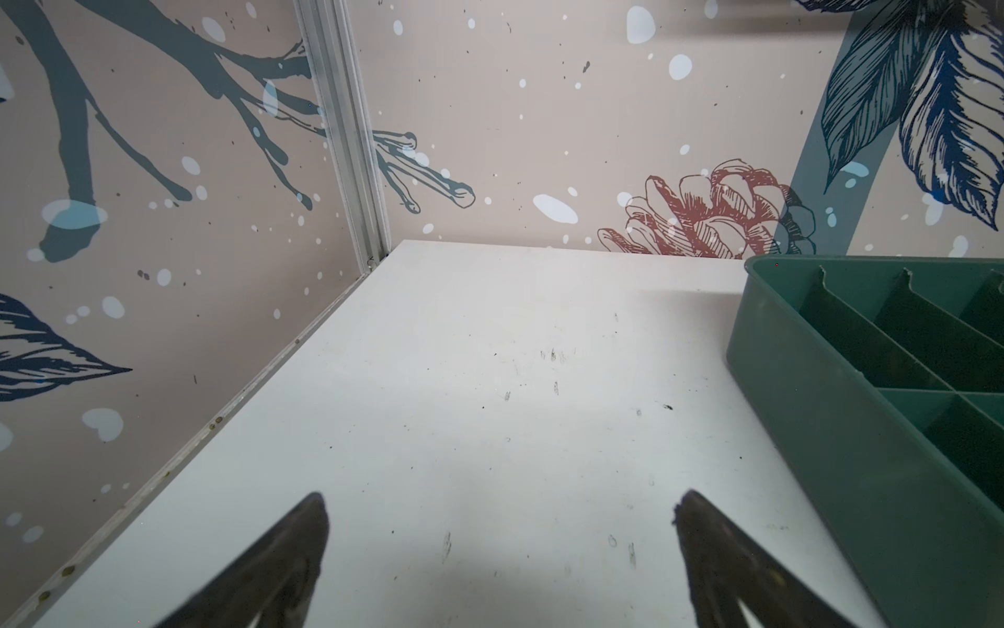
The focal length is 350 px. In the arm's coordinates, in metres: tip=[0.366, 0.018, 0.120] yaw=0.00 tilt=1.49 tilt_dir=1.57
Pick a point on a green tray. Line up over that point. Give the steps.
Green tray: at (866, 354)
Going straight down, the gripper lands: below the image
Error right in the image ≈ 0.240 m
Error up in the image ≈ 0.122 m
Image right, in the arm's axes = (cos(yaw), sin(yaw)) = (cos(0.00), sin(0.00)) = (1.000, 0.000)
Image up, in the arm's axes = (-sin(yaw), cos(yaw)) = (0.000, 1.000)
Move = error right × image right + error up × image up = 0.240 × (1.000, 0.000) + 0.122 × (0.000, 1.000) = (0.240, 0.122) m
New position = tip + move = (0.366, 0.018) + (0.240, 0.122) = (0.606, 0.140) m
Distance to move = √(0.240² + 0.122²) = 0.269 m
Lined up before the move (within 0.02 m)? 0.269 ≥ 0.02, so no
